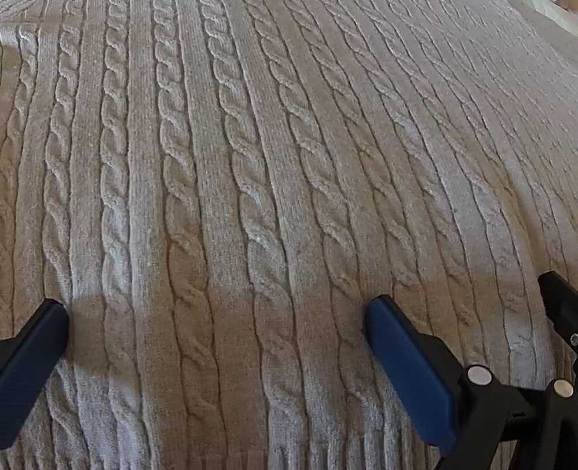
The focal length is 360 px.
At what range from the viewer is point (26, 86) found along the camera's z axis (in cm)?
11.9

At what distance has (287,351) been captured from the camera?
0.102 m

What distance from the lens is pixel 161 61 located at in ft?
0.447

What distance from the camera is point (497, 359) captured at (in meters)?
0.112

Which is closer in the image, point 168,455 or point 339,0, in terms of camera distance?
point 168,455

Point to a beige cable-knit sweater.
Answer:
[232, 151]

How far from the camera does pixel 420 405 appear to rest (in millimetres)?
78

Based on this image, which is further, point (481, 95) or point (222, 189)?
point (481, 95)

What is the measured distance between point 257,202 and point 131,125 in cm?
5.7

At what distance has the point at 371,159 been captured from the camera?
133 millimetres

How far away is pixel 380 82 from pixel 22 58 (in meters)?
0.178

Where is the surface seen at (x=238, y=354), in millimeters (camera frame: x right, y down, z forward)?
(-14, 35, 100)

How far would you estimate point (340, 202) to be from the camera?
12.3 cm

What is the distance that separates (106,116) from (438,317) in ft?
0.470

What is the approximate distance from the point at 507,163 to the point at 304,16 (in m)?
0.127

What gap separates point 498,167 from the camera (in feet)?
0.474

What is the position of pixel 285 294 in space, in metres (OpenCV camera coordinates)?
(-0.001, 0.018, 0.108)
